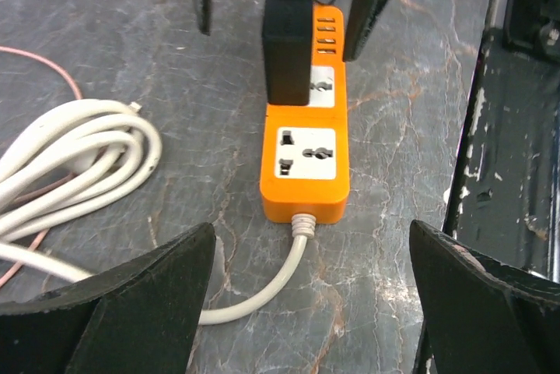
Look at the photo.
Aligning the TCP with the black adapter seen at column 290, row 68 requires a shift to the left.
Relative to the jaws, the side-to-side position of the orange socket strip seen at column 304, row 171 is 0.4 centimetres left.
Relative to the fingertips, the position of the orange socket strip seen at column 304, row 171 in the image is higher.
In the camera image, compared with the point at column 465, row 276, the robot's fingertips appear higher.
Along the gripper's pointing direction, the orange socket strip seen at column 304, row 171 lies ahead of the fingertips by 4.4 centimetres.
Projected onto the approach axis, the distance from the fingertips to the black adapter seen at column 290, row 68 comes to 8.2 centimetres.
